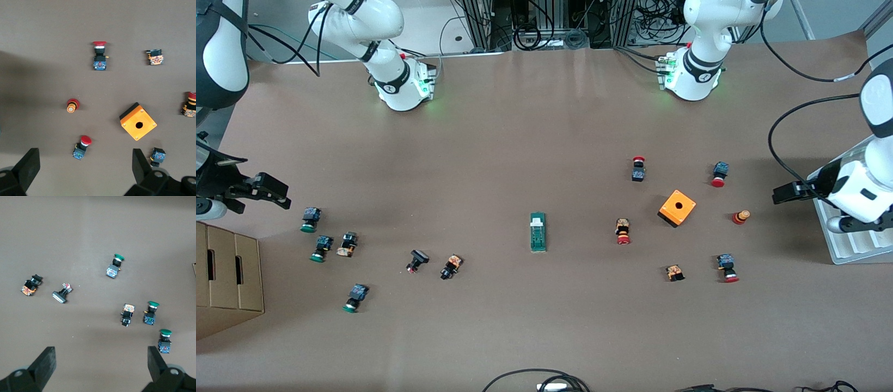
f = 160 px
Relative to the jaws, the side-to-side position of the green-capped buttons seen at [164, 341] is 7.7 in right.
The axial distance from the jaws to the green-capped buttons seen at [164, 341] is 14.3 in.
